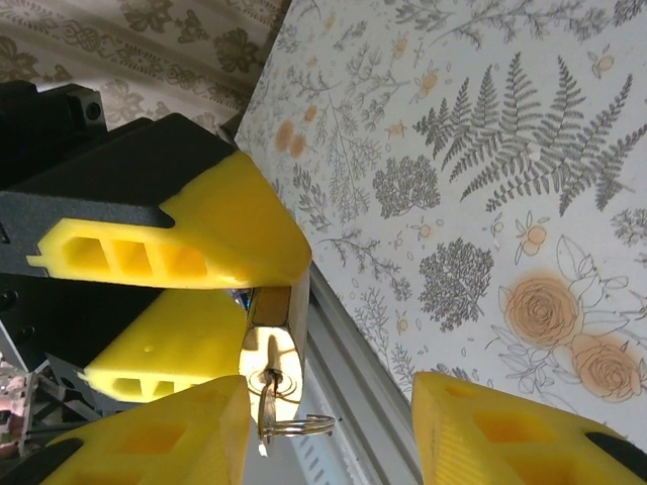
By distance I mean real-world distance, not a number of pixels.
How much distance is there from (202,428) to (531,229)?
222mm

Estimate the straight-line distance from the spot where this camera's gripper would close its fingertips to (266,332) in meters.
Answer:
0.02

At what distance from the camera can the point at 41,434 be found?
291.8 centimetres

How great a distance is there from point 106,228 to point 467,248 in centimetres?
22.7

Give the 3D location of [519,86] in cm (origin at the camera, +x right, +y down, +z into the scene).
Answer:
(12.5, -10.1, 25.3)

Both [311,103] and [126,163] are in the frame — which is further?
[311,103]

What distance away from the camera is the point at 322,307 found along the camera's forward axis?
1.235ft

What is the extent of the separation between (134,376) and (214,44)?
1.961ft

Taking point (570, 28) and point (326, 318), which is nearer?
point (570, 28)

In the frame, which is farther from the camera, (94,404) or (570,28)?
(570,28)

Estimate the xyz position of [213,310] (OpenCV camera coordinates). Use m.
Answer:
(-0.042, 0.026, 0.149)

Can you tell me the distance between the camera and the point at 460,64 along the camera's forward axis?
11.53 inches

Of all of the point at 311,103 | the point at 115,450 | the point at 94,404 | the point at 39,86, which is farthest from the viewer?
the point at 39,86

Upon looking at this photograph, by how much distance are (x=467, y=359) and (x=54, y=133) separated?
24.3 cm

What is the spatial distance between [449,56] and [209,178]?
0.27m

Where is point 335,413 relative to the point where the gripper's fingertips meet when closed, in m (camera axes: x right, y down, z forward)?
(0.006, 0.112, 0.245)

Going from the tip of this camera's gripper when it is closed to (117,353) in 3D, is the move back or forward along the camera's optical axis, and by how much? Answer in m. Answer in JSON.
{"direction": "forward", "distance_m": 0.037}

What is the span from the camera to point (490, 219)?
10.02 inches

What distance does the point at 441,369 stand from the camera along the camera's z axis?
0.27 metres

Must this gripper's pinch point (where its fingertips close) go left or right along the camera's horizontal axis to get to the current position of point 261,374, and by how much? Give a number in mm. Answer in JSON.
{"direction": "left", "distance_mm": 18}

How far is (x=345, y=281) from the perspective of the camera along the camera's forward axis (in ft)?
1.17

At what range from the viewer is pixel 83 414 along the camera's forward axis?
3.01 m

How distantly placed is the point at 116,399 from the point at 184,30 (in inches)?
23.08

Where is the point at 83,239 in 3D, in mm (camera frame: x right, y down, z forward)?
(-60, -1, 97)

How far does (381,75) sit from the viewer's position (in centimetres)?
36.3

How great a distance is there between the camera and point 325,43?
0.45 m

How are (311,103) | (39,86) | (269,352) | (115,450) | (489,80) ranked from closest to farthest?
1. (115,450)
2. (269,352)
3. (489,80)
4. (311,103)
5. (39,86)
